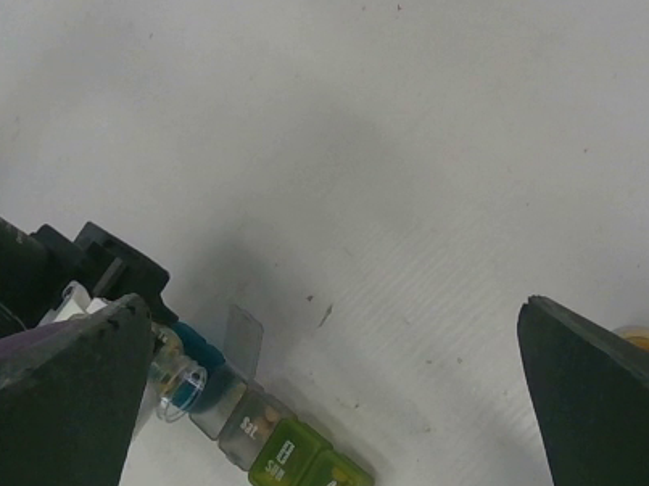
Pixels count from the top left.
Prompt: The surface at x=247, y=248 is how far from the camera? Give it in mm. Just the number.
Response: 421

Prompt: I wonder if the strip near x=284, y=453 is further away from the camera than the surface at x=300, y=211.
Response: Nope

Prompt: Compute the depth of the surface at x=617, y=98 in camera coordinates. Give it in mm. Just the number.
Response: 335

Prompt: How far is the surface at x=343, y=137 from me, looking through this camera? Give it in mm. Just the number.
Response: 413

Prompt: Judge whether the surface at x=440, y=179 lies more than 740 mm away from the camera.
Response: Nope

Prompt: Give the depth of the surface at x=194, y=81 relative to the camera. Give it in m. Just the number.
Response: 0.501

